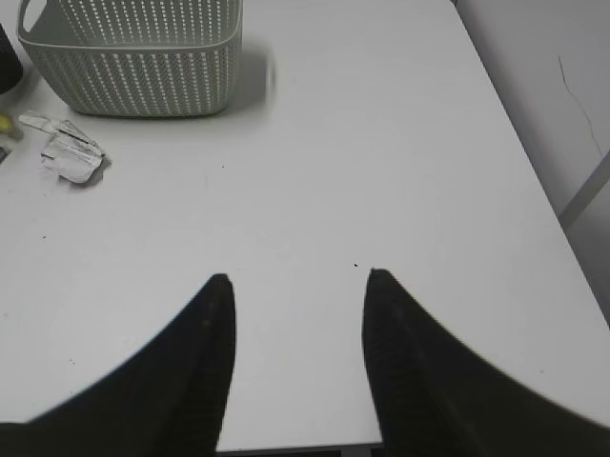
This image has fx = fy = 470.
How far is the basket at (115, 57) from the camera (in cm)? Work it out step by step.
Physical size ≈ 18.8 cm
Opposite edges: (31, 58), (239, 58)
Size in pixels = 239 − 31 = 208 px
Distance = focal length × physical size ÷ size in pixels = 470 × 18.8 ÷ 208 = 42.5 cm
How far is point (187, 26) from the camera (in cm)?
55.4
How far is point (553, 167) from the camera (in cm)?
49.0
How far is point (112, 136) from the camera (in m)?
0.476
